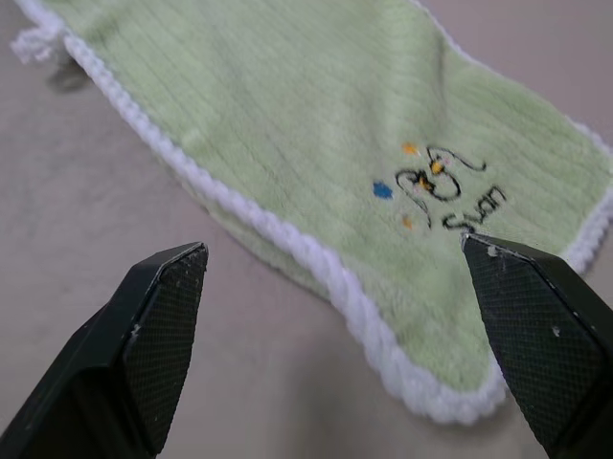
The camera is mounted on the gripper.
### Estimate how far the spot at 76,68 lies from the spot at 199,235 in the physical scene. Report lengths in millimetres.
They're about 125 millimetres apart.

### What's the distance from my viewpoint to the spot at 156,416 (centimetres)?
6.8 centimetres, roughly.

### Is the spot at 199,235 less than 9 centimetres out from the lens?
nope

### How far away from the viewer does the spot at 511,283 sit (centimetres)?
Roughly 7.9 centimetres.

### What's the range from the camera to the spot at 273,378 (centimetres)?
Roughly 14.2 centimetres.

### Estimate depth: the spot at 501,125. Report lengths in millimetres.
Looks like 203 millimetres.

